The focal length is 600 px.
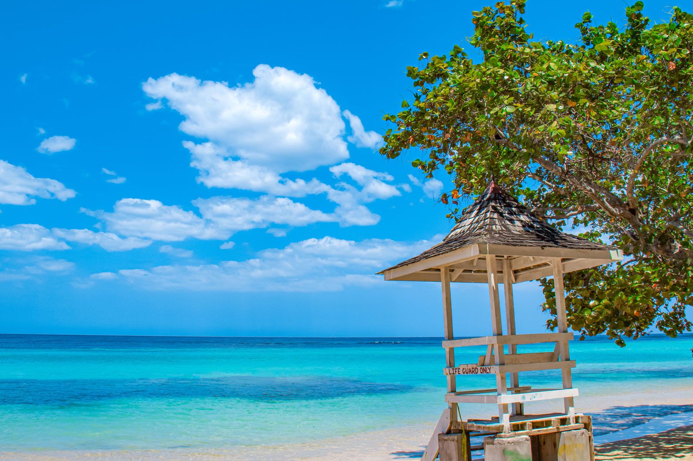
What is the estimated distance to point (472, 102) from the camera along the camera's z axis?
8.30 m

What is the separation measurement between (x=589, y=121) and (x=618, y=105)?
1.54 ft

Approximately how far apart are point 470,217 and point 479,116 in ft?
6.28

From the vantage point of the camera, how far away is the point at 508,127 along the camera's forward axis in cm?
888

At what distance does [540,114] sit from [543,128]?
37 cm

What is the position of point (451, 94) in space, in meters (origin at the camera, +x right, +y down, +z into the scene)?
(1.58, -2.06, 8.93)

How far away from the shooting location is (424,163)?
11230mm

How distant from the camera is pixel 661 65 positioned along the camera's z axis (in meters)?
7.91

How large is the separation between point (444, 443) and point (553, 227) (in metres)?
3.00

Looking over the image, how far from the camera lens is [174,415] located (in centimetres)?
1923

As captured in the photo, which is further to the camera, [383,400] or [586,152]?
[383,400]

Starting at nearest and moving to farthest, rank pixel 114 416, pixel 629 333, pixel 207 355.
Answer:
pixel 629 333 < pixel 114 416 < pixel 207 355

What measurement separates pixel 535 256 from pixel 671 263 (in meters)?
3.50

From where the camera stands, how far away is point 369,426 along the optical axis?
1621 centimetres

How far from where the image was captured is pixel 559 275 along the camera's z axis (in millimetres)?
7120

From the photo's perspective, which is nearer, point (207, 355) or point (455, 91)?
point (455, 91)

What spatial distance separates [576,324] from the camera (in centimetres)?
922

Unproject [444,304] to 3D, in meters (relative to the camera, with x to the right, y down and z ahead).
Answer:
(1.27, 0.96, 7.64)

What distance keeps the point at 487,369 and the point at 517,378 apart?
131 centimetres

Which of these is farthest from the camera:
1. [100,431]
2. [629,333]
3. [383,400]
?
[383,400]

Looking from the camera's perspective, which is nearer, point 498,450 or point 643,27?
point 498,450

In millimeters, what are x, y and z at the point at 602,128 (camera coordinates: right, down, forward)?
(3831, -1521, 8735)

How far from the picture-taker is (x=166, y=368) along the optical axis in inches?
1782
